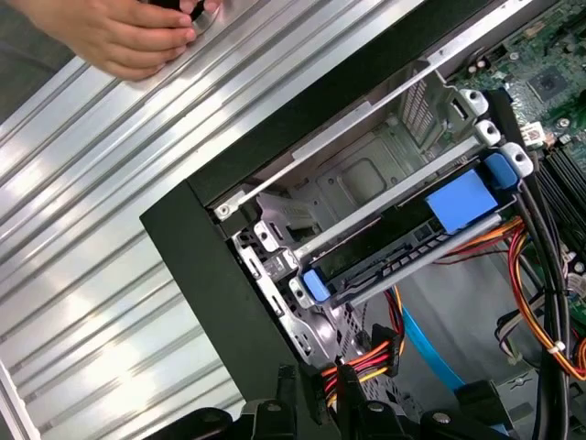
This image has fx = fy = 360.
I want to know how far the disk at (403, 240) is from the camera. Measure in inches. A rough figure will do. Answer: 7in.
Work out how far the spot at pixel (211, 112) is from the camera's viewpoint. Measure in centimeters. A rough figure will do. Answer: 37cm.
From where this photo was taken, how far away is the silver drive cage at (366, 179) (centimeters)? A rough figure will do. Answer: 33cm.
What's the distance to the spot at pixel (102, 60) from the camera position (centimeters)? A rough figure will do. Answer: 36cm.
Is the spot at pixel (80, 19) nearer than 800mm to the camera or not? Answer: Yes.
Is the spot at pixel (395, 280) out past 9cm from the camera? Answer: Yes.
